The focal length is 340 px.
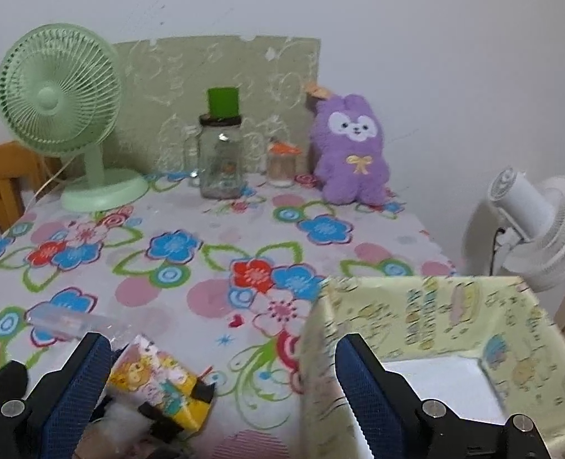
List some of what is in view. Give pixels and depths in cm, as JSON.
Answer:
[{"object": "yellow cartoon packet", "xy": [164, 386], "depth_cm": 20.3}, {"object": "pale yellow box", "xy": [437, 311], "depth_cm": 25.0}]

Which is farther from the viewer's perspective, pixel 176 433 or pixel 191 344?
pixel 191 344

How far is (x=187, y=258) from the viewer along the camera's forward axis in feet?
1.359

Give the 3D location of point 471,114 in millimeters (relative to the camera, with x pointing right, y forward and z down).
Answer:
(443, 672, -262)

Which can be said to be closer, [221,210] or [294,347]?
[294,347]

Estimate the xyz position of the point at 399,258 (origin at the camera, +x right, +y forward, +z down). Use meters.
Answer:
(0.161, 0.451, 0.037)

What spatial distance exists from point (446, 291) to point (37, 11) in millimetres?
828

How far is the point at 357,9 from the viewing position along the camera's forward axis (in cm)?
55.8

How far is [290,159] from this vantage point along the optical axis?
0.607 m

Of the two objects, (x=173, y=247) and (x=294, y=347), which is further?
(x=173, y=247)

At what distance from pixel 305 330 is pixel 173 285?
183mm

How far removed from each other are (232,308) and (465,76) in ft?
2.267

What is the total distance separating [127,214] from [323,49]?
473mm

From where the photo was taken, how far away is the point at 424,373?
268mm

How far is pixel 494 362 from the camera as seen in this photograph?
9.98 inches

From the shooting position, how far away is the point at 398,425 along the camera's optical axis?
72 millimetres

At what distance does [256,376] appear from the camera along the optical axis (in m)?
0.271

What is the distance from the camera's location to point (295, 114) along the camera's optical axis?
0.654 m
